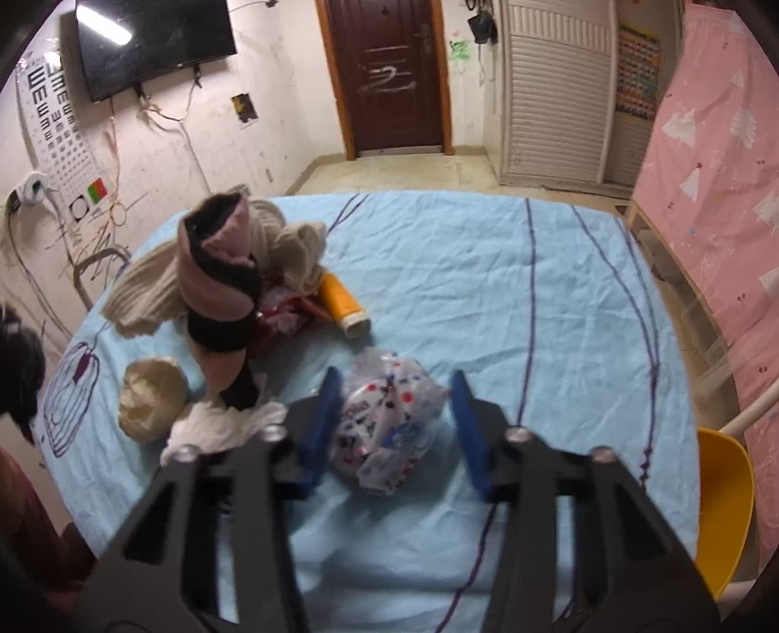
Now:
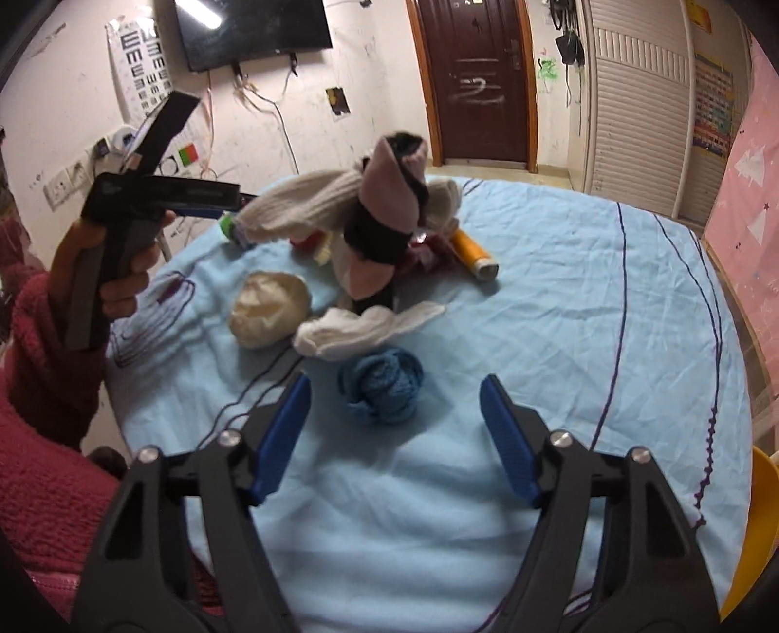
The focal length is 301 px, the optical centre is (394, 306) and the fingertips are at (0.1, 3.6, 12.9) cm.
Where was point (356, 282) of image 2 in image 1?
[210, 375]
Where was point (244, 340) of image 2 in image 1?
[135, 439]
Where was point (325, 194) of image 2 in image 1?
[165, 278]
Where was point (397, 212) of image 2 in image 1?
[217, 304]
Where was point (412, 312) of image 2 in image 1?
[258, 417]
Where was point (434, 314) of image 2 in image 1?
[275, 416]
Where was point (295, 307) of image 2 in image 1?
[166, 405]
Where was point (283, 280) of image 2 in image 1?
[152, 374]
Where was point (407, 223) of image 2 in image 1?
[234, 310]
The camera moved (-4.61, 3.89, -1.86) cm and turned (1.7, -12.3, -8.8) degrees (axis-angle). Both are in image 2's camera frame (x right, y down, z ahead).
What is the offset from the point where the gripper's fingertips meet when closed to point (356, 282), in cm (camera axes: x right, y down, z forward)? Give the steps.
Match in image 1: (210, 375)
Lens distortion: too large to triangulate
Depth by eye ≈ 15.9 cm
Right of the camera = (x − centre x) × depth ÷ focal length = (356 − 394) × 15.9 ÷ 301 = -2.0 cm
Down from the camera = (y − centre y) × depth ÷ focal length = (282 − 306) × 15.9 ÷ 301 = -1.3 cm
Offset = (right, down, depth) − fingertips = (-2.0, -1.3, 15.9) − (0.1, 3.6, 12.9) = (-2.1, -4.9, 3.0) cm
If I closed now, would that point be between the fingertips? no
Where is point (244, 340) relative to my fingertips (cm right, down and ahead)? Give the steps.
Match in image 1: (135, 439)
Lens distortion: too large to triangulate
Depth by eye ≈ 15.8 cm
Right of the camera ≈ -8.7 cm
Down from the camera ≈ 2.0 cm
Offset = (right, down, depth) − fingertips = (-8.7, 2.0, 15.8) − (0.1, 3.6, 12.9) = (-8.8, -1.6, 2.9) cm
If I closed now, would that point be between the fingertips? no
